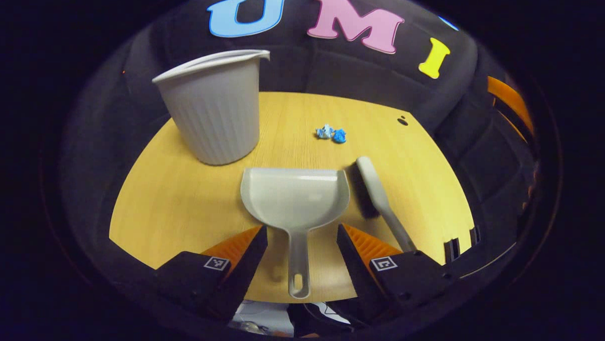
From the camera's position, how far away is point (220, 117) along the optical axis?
0.627ft

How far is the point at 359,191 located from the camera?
10.59 inches

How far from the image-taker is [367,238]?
4.44 inches

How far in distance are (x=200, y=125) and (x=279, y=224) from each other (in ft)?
0.647

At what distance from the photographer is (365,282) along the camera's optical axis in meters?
0.067

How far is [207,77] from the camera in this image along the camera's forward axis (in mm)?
129

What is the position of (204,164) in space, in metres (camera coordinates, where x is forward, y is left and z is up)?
(0.278, 0.196, 0.014)

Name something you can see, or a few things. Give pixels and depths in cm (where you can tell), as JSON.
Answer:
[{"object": "desk", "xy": [171, 189]}, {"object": "dustpan", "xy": [295, 196]}, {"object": "garbage bin", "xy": [214, 111], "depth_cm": 17.8}, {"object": "broom", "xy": [378, 196]}]

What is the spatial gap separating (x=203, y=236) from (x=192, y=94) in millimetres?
227

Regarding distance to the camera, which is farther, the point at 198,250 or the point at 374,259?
the point at 198,250

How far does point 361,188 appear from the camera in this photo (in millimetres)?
275

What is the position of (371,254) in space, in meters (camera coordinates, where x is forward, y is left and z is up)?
(0.089, -0.048, -0.065)

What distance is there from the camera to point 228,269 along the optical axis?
0.068m

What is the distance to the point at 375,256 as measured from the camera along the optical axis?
3.35 inches

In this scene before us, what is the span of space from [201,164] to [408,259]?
0.350m

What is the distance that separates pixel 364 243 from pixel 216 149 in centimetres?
25.4
